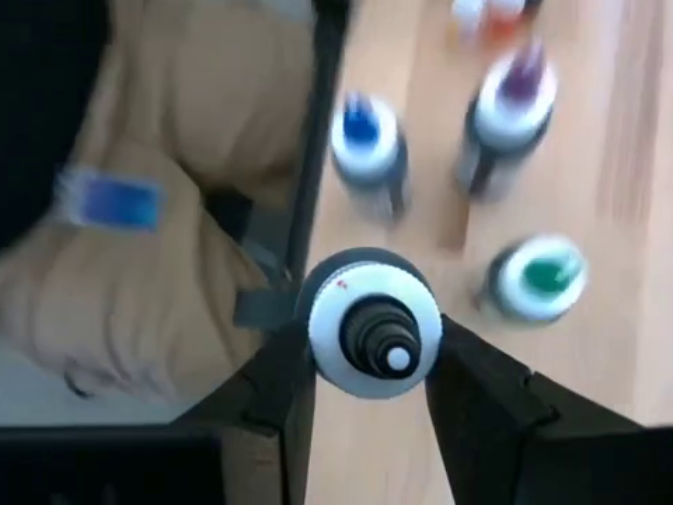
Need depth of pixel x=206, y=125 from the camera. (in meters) 0.485
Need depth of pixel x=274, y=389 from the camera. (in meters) 0.070
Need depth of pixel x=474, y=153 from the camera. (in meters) 0.215
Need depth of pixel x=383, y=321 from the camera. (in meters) 0.084
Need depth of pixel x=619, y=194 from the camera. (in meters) 0.256
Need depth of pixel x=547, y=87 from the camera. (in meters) 0.177
